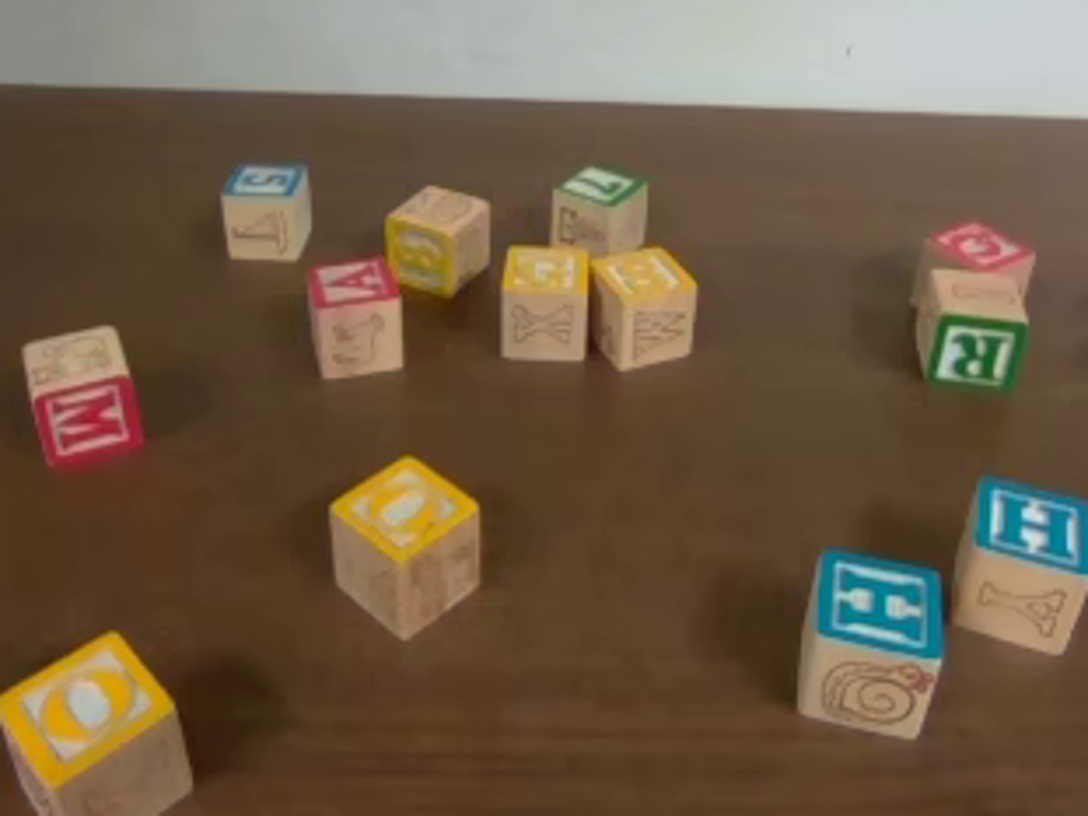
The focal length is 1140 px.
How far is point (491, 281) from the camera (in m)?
0.47
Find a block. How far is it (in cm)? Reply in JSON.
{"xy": [85, 719], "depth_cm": 24.8}
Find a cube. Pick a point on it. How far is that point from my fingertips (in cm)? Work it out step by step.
Where the fingertips would meet: at (500, 656), depth ~ 9.5 cm
Cube: at (872, 642), depth ~ 26.9 cm
Forward = object depth - fingertip depth = 26.9 - 9.5 = 17.4 cm
Right of the fingertips ~ 8.7 cm
Down from the fingertips ~ 5.9 cm
Distance = sqrt(forward**2 + right**2 + down**2) = sqrt(17.4**2 + 8.7**2 + 5.9**2) = 20.3 cm
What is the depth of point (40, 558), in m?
0.33
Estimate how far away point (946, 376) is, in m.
0.41
